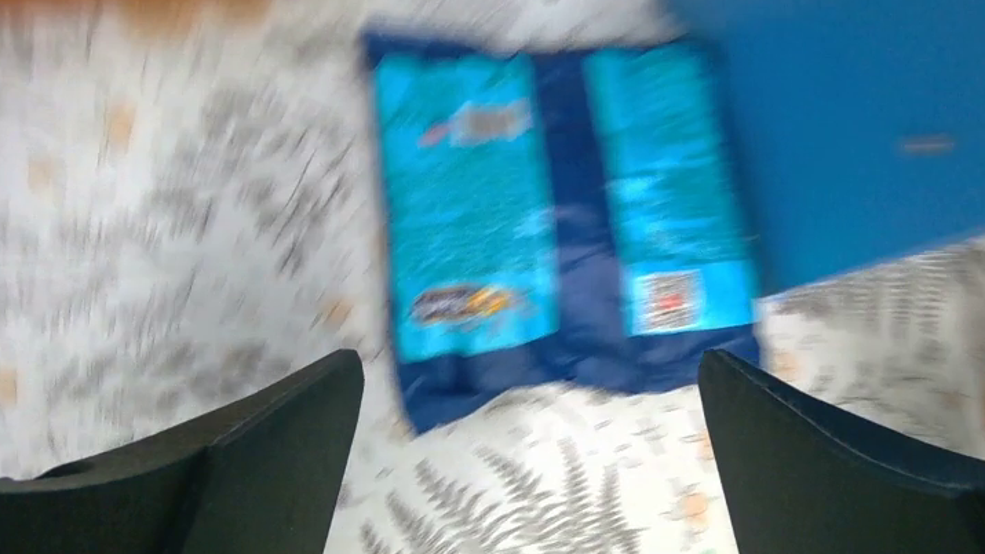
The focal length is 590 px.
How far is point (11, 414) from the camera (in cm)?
25.6
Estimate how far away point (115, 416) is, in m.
0.26
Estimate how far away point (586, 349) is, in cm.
28.5
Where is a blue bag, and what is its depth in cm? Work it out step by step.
Position in the image: (573, 274)
Edge pixels: (389, 232), (738, 201)
Apparent span = √((738 - 389)² + (232 - 201)²) = 350 px
Real span ≈ 17.4 cm
Distance from the camera = focal length × real span / apparent span = 590 × 17.4 / 350 = 29.3 cm
